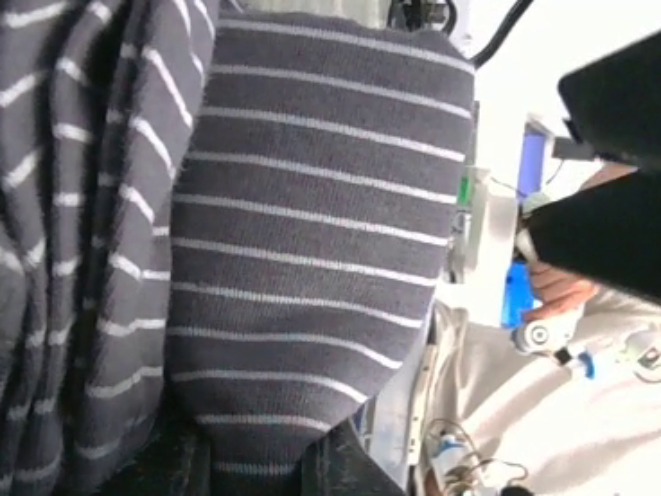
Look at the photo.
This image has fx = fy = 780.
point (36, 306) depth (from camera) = 8 centimetres
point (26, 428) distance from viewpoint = 9 centimetres
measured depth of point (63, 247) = 9 centimetres
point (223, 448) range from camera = 11 centimetres
